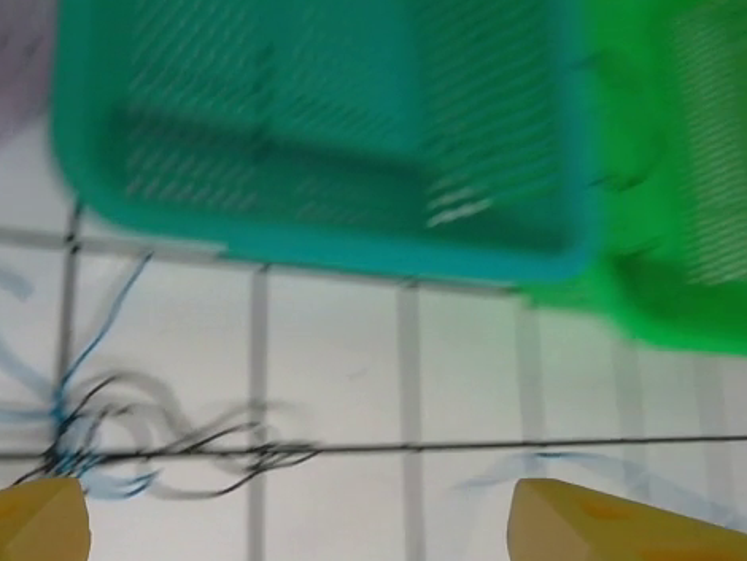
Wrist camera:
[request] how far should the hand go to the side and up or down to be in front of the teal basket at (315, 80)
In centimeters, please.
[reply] The offset is 1.2 centimeters right and 1.0 centimeters up.
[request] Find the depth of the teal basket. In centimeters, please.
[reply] The teal basket sits about 38.3 centimeters away.
